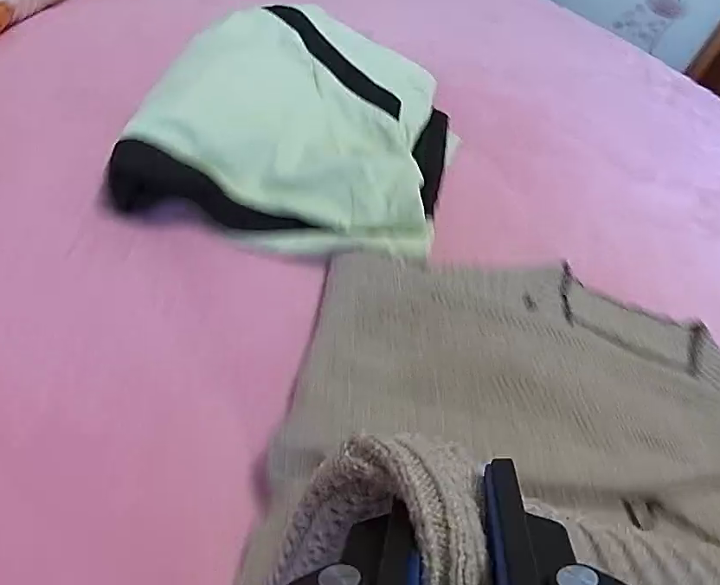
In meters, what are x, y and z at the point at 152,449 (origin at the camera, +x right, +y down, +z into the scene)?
(-0.125, 0.088, 0.289)

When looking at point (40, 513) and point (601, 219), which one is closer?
point (40, 513)

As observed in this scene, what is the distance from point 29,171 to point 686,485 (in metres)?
0.619

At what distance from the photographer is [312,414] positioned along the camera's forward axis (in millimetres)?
318

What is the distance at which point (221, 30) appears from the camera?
20.15 inches

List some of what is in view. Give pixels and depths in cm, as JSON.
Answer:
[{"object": "beige ribbed knit sweater", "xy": [536, 379], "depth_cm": 37.8}, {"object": "pink plush bedspread", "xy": [16, 405], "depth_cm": 28.0}]

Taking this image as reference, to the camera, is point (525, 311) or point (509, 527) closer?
point (509, 527)

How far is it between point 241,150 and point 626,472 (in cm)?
39.3

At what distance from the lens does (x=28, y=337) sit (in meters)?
0.311

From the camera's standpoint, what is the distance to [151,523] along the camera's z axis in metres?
0.262

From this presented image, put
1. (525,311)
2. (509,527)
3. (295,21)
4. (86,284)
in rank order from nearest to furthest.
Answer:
(509,527)
(86,284)
(525,311)
(295,21)

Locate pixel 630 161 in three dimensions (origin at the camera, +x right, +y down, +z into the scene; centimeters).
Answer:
(38.8, -20.2, 69.7)

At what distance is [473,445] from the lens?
33.2 centimetres

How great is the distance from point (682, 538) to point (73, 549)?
0.413 meters

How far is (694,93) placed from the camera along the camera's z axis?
1112 millimetres

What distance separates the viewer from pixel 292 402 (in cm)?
32.3

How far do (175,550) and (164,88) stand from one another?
378 millimetres

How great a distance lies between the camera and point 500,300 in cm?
42.3
